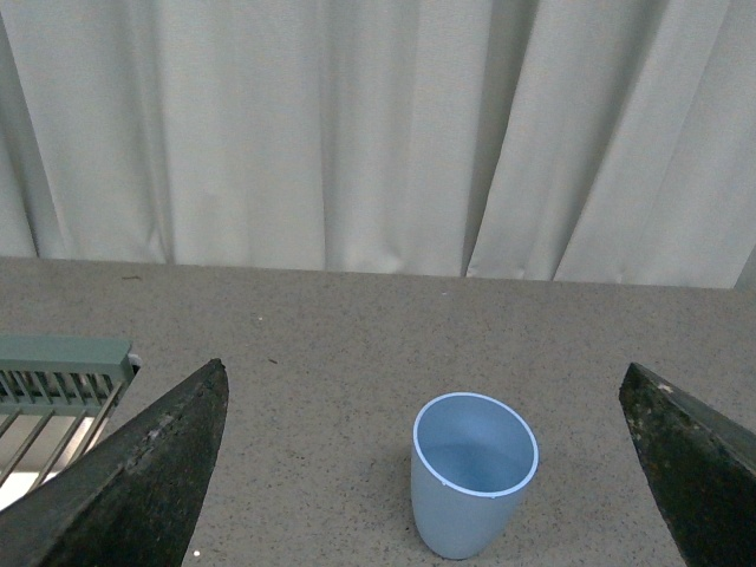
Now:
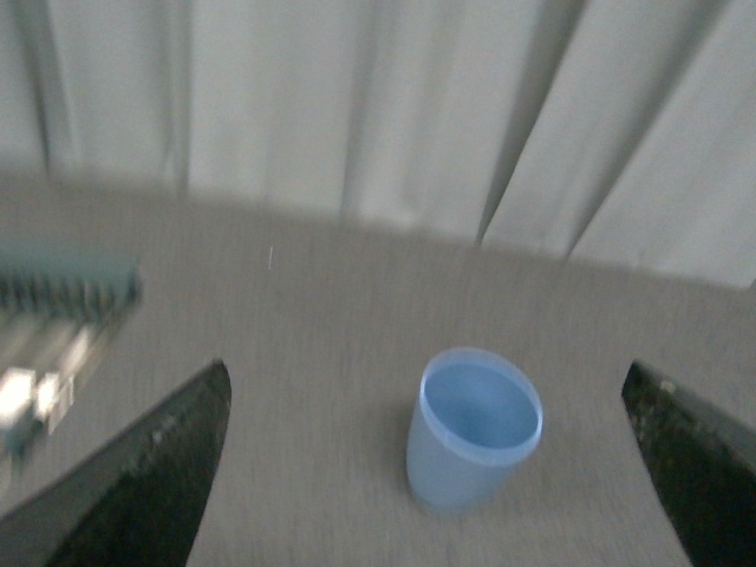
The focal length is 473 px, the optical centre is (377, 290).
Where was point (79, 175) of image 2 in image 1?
[68, 263]
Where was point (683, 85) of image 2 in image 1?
[631, 109]
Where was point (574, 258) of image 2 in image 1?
[558, 282]
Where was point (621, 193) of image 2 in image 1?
[592, 214]
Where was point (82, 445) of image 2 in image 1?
hidden
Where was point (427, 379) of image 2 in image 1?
[421, 426]
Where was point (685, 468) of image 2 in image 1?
on the gripper
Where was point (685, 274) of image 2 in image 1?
[669, 283]
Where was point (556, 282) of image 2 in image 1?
[544, 308]
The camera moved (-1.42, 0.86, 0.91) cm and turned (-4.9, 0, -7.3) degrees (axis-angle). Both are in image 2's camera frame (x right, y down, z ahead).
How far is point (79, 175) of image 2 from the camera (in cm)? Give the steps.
In image 1: (68, 263)
Lens distortion: small
With the camera's turn undone = (68, 263) rotated by (4.9, 0, 7.3) degrees = (73, 183)
Parallax in y = 183 − 175 = 8 px, too small to triangulate
Depth ≈ 60.3 cm
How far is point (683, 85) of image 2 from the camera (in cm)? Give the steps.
In image 1: (631, 109)
Lens distortion: small
With the camera's turn undone = (631, 109) rotated by (4.9, 0, 7.3) degrees = (664, 97)
Parallax in x = 664 − 683 = -19 px
Pixels from centre = 664 − 377 = 287 px
Depth = (focal length × move right − pixels from centre × move ahead) ÷ parallax = (473 × (-1.42) − 287 × 0.91) ÷ (-19) = (-671.66 − 261.17) ÷ (-19) = -932.83 ÷ (-19) = 49.1 cm
